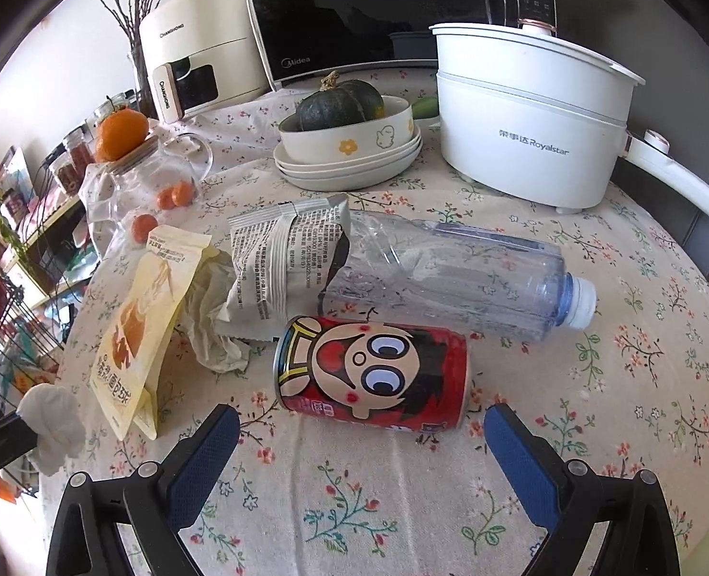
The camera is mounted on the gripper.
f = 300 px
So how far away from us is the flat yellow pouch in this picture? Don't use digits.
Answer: seventeen centimetres
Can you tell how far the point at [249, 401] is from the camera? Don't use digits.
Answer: seventeen centimetres
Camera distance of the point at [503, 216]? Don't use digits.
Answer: twenty-five centimetres
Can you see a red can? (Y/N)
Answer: Y
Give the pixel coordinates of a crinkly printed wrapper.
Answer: [284, 258]
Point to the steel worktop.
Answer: not in view
